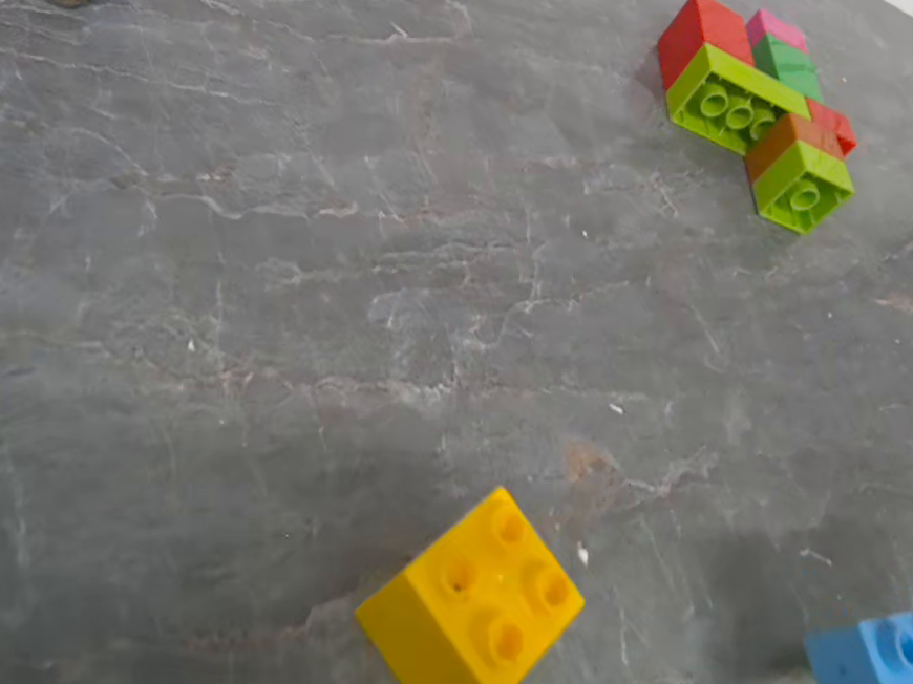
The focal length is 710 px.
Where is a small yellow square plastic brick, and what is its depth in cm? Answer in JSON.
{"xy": [469, 604], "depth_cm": 14.9}
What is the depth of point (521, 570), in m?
0.158
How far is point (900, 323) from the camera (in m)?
0.366
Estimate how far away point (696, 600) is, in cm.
22.6
